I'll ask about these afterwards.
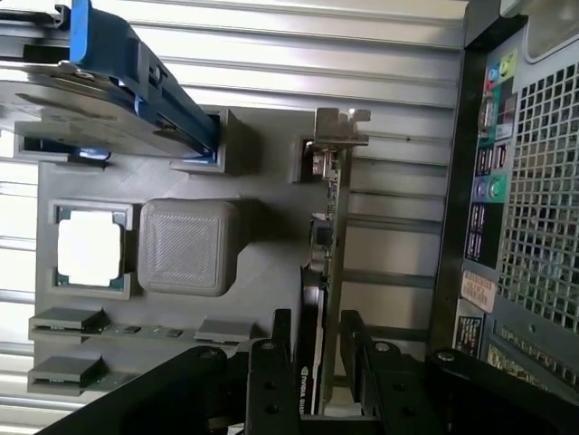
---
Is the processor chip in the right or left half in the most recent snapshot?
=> left
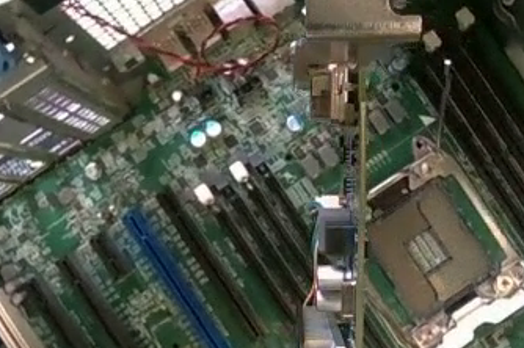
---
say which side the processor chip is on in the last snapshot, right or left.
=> right
